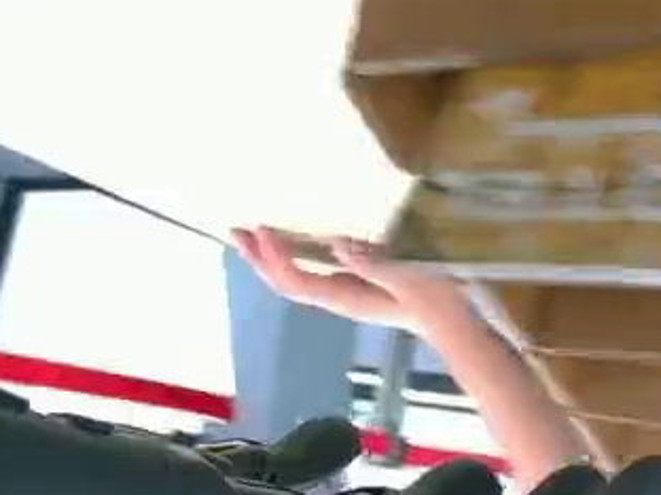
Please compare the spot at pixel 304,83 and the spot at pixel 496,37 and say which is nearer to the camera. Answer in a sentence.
That would be the spot at pixel 496,37.
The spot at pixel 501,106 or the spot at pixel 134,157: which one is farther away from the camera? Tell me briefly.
the spot at pixel 134,157
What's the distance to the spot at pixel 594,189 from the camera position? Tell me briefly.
Estimated at 9.9 cm.
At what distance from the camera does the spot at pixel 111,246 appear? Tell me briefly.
About 391.4 cm from the camera.
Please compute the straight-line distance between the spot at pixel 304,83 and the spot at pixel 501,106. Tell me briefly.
approx 23.7 cm
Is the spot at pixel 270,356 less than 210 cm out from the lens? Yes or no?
Yes
